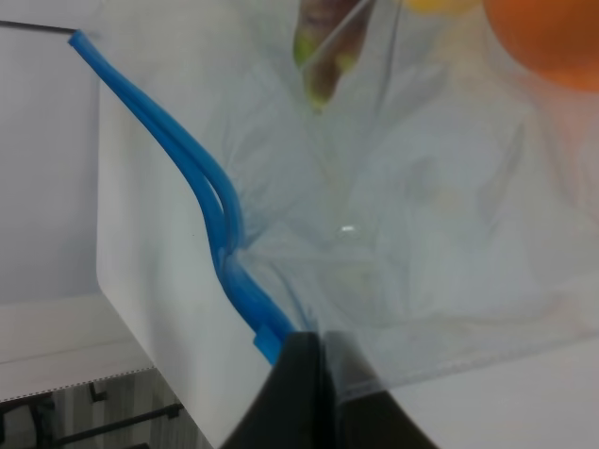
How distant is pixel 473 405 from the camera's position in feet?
0.915

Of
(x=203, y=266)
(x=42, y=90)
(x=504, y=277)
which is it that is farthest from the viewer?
(x=42, y=90)

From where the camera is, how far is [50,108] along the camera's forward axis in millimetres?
724

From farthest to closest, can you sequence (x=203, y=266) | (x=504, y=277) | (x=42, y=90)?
(x=42, y=90) → (x=203, y=266) → (x=504, y=277)

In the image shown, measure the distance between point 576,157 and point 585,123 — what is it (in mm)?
14

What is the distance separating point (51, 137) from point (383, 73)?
55.8cm

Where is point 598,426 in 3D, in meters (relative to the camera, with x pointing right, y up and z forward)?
(0.046, -0.031, 0.089)

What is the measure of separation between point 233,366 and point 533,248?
0.311 meters

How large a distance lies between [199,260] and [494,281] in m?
0.326

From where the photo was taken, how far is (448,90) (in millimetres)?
284

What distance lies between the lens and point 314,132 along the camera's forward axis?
370 mm

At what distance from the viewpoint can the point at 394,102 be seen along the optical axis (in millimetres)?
310

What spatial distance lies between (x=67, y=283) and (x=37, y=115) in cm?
25.4

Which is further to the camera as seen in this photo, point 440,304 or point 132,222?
point 132,222

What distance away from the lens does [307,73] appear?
376mm

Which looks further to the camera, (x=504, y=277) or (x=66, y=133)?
(x=66, y=133)

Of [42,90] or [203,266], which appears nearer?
[203,266]

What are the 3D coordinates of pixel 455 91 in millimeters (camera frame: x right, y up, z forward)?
(76, 65, 281)

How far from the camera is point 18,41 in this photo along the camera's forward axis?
67.9 cm

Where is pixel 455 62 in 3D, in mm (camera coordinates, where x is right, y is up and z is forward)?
(76, 79, 280)

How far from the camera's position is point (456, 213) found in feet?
0.920

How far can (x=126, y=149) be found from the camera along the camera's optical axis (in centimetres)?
67.1

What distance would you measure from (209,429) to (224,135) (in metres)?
0.287
